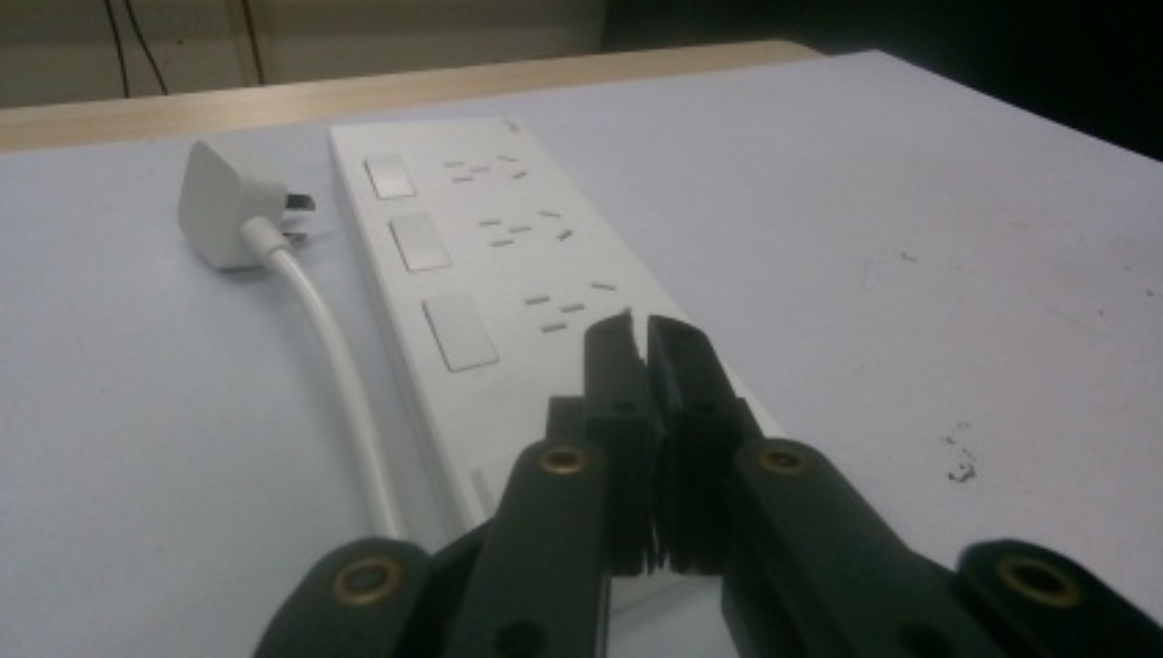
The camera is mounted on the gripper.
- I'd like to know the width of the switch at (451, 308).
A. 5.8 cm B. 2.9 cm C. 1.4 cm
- C
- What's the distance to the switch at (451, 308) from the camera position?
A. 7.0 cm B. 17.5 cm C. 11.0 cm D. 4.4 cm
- B
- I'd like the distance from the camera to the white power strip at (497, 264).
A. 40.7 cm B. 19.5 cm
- B
